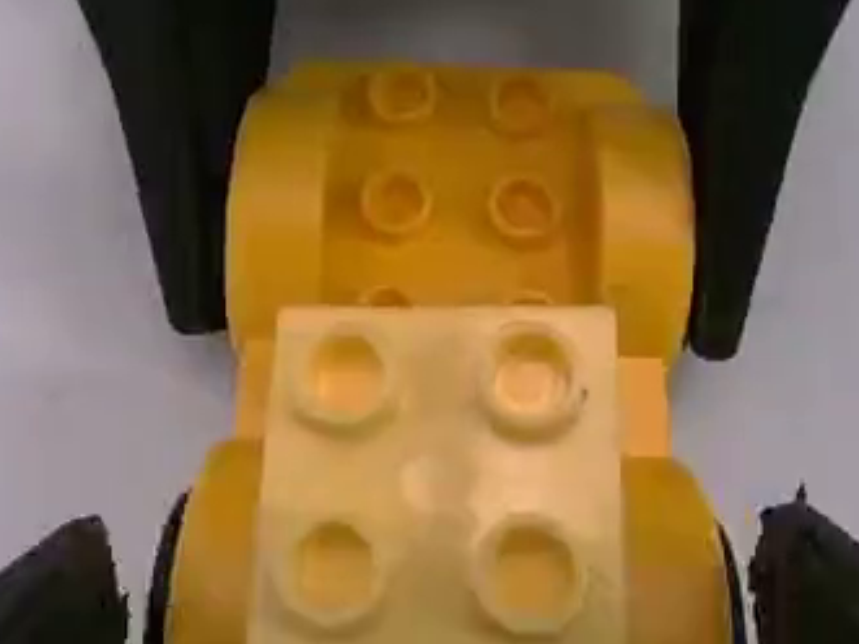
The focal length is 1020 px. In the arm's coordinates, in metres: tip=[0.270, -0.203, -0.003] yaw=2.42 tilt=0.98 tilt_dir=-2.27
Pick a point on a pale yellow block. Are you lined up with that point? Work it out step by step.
Pale yellow block: at (437, 567)
Spot straight below the gripper: (440, 570)
Error right in the image ≈ 0.000 m
Error up in the image ≈ 0.000 m
Image right, in the arm's axes = (cos(yaw), sin(yaw)) = (cos(2.42), sin(2.42)) = (-0.751, 0.661)
Image up, in the arm's axes = (-sin(yaw), cos(yaw)) = (-0.661, -0.751)
Move = error right · image right + error up · image up = 0.000 · (-0.751, 0.661) + 0.000 · (-0.661, -0.751) = (0.000, 0.000) m
Goal = tip + move = (0.270, -0.203) + (0.000, 0.000) = (0.270, -0.203) m
Distance to move = √(0.000² + 0.000²) = 0.000 m
Lined up (within 0.02 m)? 0.000 < 0.02, so yes
